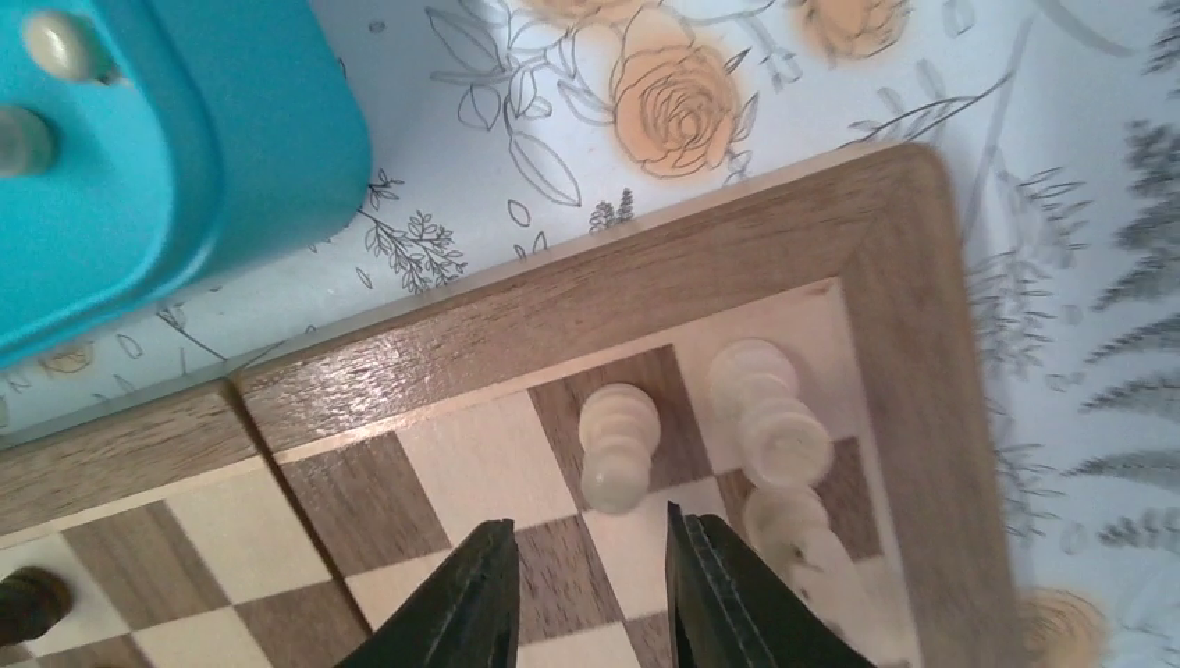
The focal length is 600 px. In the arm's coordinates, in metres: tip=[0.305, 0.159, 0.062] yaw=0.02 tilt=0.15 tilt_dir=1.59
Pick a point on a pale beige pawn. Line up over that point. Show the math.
Pale beige pawn: at (621, 416)
Where the gripper would land: (604, 536)
Gap right in the picture ≈ 0.003 m
Gap up in the picture ≈ 0.015 m
Picture right, in the arm's axes = (cos(yaw), sin(yaw)) = (cos(0.02), sin(0.02)) = (1.000, 0.020)
Picture up, in the arm's axes = (-sin(yaw), cos(yaw)) = (-0.020, 1.000)
Move = gap right × picture right + gap up × picture up = 0.003 × (1.000, 0.020) + 0.015 × (-0.020, 1.000) = (0.003, 0.015) m
New position = tip + move = (0.305, 0.159) + (0.003, 0.015) = (0.308, 0.174) m
Length of the move = √(0.003² + 0.015²) = 0.015 m
Already lined up (within 0.02 m)? 0.015 < 0.02, so yes
